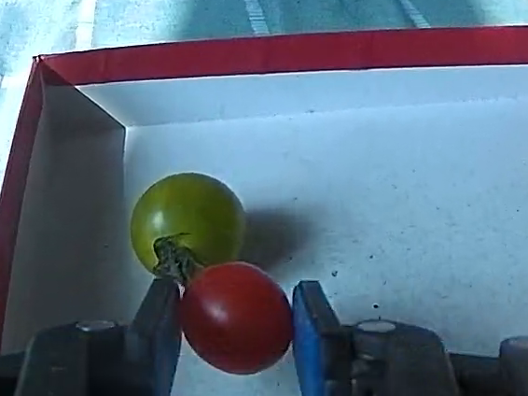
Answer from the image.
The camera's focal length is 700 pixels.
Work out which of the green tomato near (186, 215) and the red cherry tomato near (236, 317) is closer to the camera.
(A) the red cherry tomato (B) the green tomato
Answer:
A
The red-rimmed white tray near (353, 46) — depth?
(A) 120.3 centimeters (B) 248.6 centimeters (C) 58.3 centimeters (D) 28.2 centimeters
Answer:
D
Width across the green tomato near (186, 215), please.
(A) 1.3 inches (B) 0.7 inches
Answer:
A
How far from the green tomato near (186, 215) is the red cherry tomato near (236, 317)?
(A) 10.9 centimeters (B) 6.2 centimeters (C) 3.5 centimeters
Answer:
B
